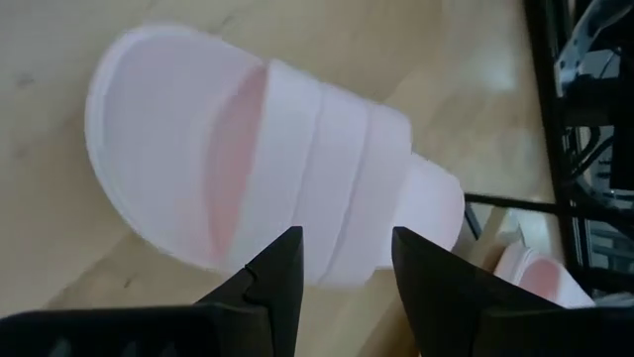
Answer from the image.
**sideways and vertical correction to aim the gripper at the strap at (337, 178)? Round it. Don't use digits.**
Left by zero centimetres, up by one centimetre.

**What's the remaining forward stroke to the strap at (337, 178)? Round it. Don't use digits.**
Three centimetres.

